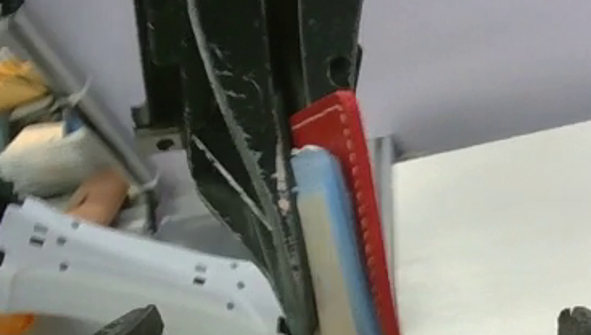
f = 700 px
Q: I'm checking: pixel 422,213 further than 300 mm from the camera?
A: yep
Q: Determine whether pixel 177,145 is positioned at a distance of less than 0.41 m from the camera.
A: yep
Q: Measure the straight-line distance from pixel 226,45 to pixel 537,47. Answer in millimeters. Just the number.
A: 564
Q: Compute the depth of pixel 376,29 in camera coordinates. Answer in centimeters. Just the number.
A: 70.0
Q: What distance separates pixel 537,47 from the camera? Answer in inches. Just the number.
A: 27.2
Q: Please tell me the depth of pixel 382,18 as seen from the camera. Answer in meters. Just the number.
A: 0.691
